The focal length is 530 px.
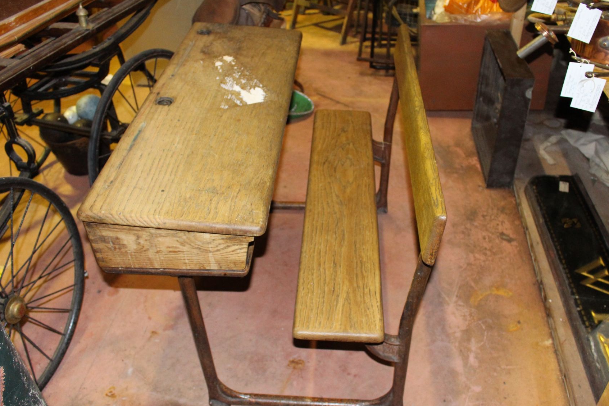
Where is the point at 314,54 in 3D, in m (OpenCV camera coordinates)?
(0.08, -1.27, 4.54)

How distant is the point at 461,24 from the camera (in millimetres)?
3182

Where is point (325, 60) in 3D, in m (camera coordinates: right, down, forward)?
(0.18, -1.19, 4.43)

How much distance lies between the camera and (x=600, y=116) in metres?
3.02

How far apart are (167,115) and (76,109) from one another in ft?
5.02

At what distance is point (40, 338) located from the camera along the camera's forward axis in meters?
2.15

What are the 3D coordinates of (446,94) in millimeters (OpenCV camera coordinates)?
(931, -711, 3421)

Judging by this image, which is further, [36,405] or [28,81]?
[28,81]

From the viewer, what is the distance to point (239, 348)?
207 cm

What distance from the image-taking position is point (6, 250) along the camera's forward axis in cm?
256

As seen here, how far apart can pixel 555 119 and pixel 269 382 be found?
2.47 meters

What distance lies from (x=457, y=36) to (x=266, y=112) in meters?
2.03

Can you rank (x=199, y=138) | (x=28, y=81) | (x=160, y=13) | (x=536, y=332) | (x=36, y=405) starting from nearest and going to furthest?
(x=36, y=405) → (x=199, y=138) → (x=536, y=332) → (x=28, y=81) → (x=160, y=13)

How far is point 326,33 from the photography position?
4998mm

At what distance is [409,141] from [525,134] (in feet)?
6.13

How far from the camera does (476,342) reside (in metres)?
2.04

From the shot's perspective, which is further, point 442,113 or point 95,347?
point 442,113

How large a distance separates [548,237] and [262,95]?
151 cm

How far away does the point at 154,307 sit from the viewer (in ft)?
7.41

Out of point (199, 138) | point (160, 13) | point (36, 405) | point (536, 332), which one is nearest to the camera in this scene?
point (36, 405)

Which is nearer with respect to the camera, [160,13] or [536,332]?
[536,332]

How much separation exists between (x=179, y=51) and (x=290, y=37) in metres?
0.44

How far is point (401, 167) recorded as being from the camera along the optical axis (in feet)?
9.93
